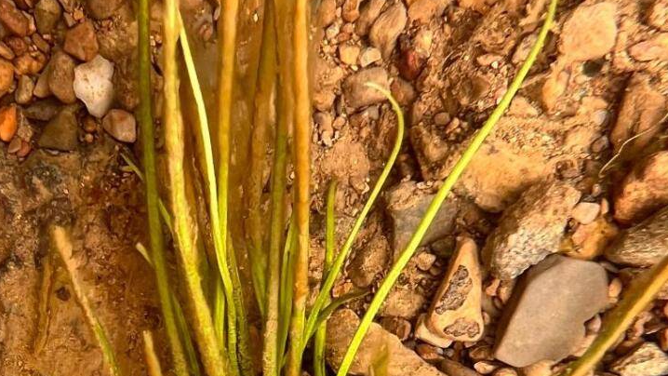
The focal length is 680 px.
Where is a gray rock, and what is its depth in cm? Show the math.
Location: (550, 311)
Opposite edges: (501, 361), (595, 262)
Apparent size = √((595 - 501)² + (361 - 262)²) = 137 px
Actual size ≈ 2.6 cm
Distance from the camera = focal length × actual size / apparent size = 680 × 2.6 / 137 = 12.9 cm
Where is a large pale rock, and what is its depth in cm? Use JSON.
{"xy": [394, 354], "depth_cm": 13.6}
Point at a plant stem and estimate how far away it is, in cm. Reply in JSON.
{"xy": [419, 237], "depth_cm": 11.8}
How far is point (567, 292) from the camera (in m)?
0.127
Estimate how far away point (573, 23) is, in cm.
12.4
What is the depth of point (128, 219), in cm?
14.3
